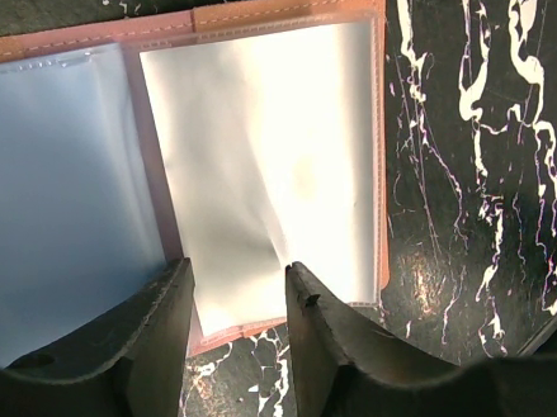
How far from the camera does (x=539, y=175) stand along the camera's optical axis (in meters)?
0.276

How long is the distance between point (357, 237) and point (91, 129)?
0.088 meters

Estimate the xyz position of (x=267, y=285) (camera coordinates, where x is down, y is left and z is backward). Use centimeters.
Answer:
(2.5, 0.4, -15.8)

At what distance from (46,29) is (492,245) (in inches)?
9.17

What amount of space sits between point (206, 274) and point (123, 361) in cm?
7.6

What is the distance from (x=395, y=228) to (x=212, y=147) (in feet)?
0.352

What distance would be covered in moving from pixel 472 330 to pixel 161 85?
0.226 metres

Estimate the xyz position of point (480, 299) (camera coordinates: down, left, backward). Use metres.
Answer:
(0.049, -0.108, -0.273)

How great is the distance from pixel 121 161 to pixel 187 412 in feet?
0.314

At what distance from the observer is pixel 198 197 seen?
13.8 centimetres

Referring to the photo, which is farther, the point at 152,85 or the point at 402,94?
the point at 402,94

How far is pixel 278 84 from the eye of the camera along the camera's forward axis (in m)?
0.134

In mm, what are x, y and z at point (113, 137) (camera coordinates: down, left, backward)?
(-18, 42, -124)

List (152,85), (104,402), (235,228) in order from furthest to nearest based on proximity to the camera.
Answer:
(235,228) > (152,85) > (104,402)

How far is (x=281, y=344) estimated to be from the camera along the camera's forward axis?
19.0 cm

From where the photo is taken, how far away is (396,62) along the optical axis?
0.619 ft

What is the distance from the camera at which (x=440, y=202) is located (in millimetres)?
228

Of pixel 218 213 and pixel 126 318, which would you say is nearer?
pixel 126 318

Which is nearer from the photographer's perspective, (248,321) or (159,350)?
(159,350)

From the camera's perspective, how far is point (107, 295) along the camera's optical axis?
0.133m

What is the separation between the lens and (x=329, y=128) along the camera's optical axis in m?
0.144

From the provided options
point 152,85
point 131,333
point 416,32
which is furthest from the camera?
point 416,32

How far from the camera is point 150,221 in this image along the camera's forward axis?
13.4 centimetres
